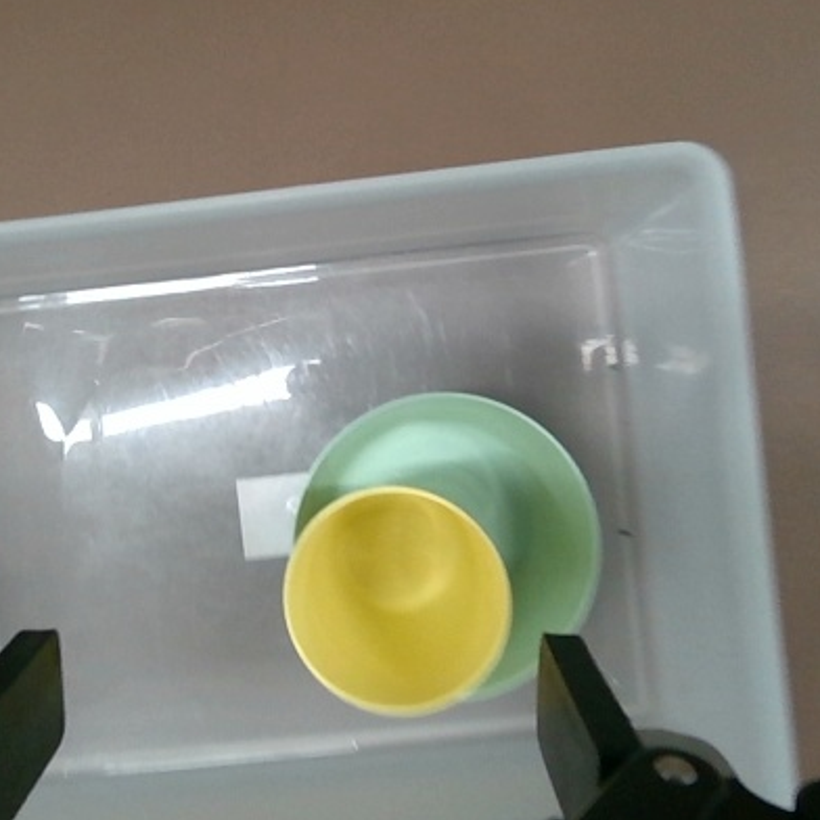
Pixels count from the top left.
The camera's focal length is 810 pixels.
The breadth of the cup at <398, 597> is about 0.08 metres.
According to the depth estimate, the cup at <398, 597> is 0.33 metres from the camera.
